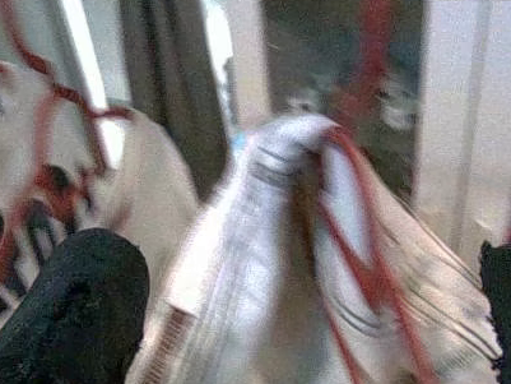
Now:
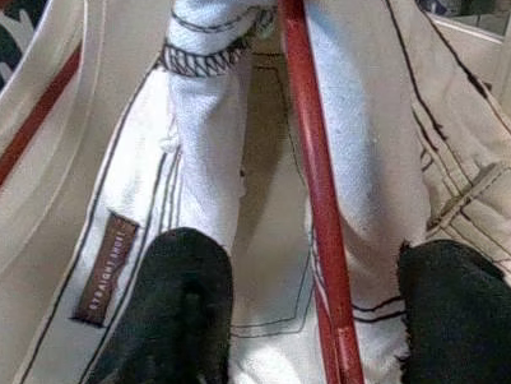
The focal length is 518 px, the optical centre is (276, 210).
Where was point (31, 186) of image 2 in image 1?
hidden
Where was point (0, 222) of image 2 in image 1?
hidden
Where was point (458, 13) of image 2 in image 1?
hidden
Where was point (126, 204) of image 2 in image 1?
[181, 298]
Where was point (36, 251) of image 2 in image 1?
hidden
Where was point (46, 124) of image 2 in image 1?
hidden
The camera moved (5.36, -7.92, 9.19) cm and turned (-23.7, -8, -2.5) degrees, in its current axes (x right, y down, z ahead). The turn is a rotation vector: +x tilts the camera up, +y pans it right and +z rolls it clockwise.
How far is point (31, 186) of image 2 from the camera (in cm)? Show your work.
Same point in image 1: hidden, so can't triangulate
Estimated depth ≈ 25.3 cm
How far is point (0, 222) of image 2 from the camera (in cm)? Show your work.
Same point in image 1: hidden, so can't triangulate
Estimated depth ≈ 23.7 cm
